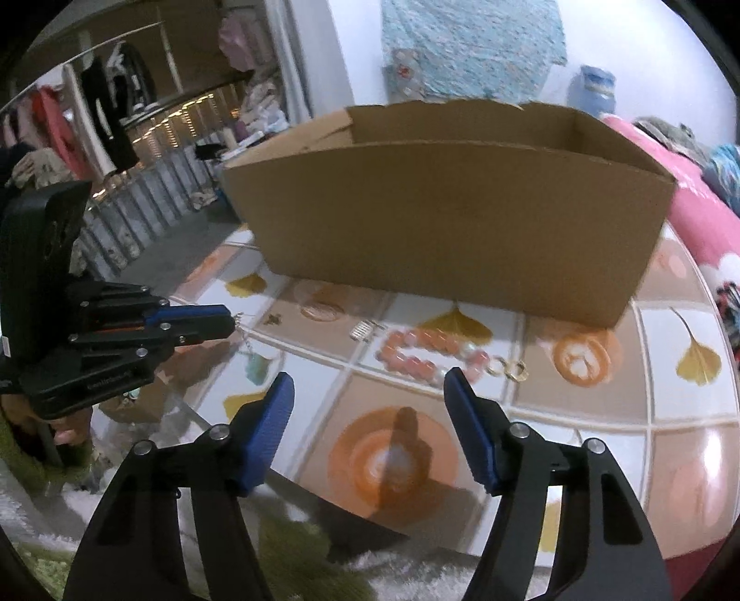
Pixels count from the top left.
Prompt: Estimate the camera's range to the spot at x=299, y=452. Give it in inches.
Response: 5.6

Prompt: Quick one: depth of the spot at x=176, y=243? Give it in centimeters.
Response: 165.7

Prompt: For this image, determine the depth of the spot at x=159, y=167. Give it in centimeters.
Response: 172.0

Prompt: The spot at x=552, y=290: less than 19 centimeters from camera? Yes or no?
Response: Yes

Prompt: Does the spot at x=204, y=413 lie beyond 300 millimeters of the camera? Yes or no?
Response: No

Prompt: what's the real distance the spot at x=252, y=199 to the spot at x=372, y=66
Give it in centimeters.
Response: 210.5

